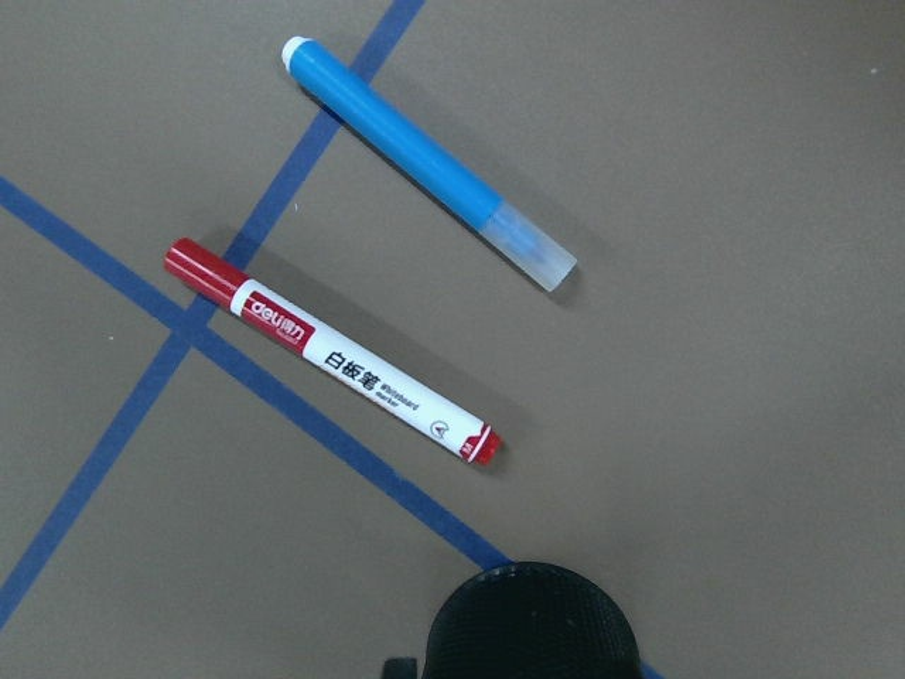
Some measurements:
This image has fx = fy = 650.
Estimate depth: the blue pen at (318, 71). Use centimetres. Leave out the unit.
24
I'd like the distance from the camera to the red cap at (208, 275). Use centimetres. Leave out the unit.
25
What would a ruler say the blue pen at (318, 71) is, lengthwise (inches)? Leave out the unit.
5
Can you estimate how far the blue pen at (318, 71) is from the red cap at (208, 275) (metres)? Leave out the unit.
0.09
